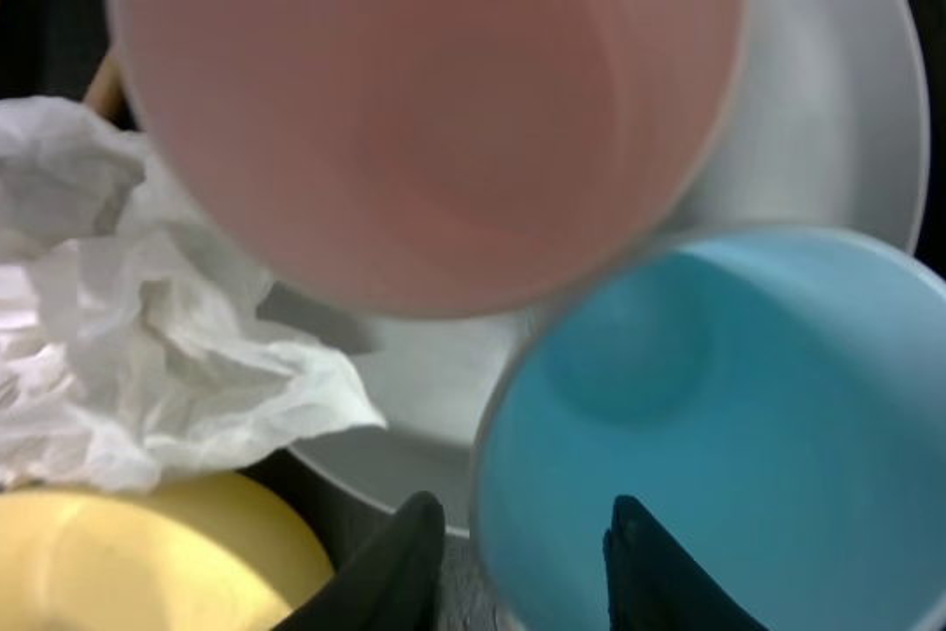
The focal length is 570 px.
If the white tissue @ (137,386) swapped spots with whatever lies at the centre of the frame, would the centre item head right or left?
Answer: Left
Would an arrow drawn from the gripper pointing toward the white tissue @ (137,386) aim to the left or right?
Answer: Left
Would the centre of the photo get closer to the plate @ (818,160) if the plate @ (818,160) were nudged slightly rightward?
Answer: No
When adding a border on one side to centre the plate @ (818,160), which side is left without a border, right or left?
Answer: Left
